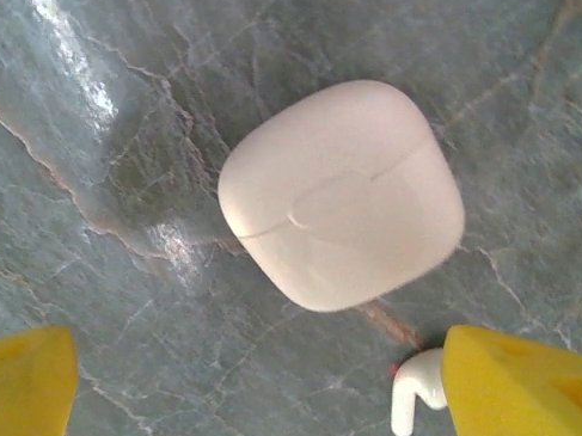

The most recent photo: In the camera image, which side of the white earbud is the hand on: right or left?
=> left
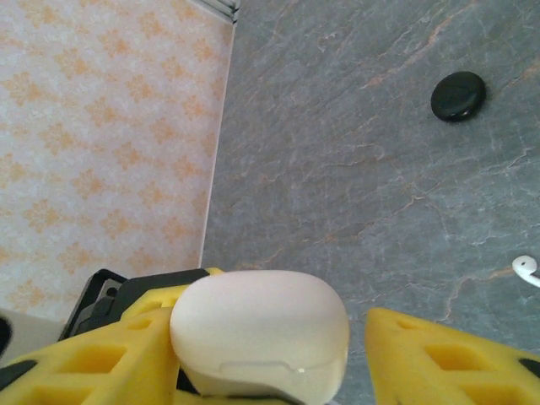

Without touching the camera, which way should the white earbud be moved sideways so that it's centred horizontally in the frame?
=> left
